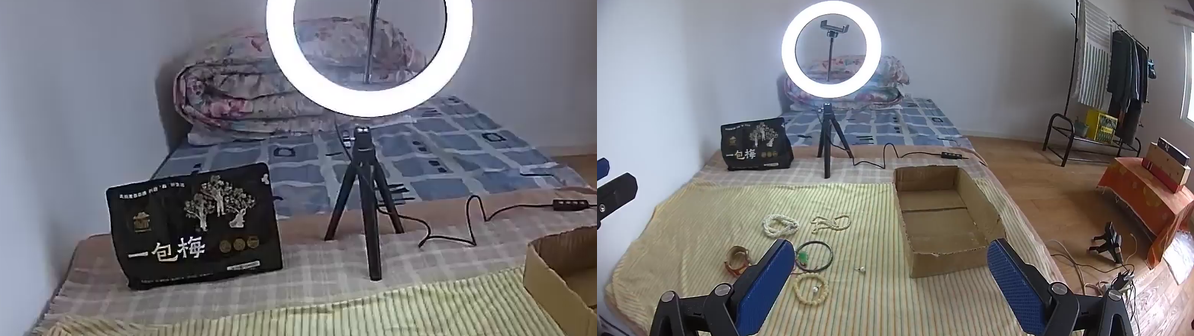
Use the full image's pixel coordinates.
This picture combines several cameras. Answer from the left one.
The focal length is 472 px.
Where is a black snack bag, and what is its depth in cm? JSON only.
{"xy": [196, 238], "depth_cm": 62.2}
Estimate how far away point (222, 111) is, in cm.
128.1
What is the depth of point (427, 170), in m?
1.046
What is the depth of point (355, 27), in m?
1.285
